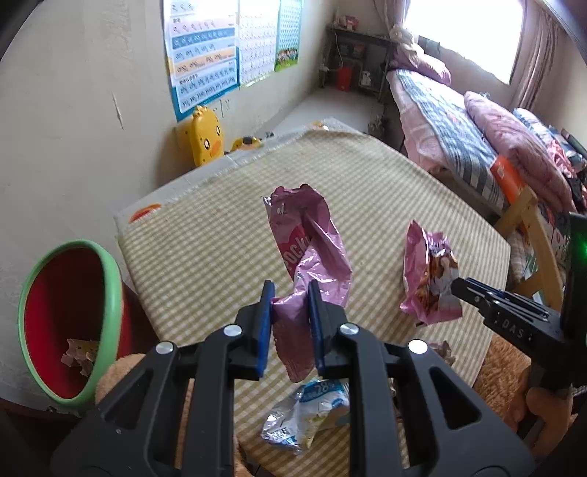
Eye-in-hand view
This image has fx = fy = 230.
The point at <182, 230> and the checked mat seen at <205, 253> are 0.055 metres apart.
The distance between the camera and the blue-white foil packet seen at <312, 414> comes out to 0.141 metres.
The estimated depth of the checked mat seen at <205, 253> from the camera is 0.267 metres.
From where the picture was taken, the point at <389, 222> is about 0.322 metres away.
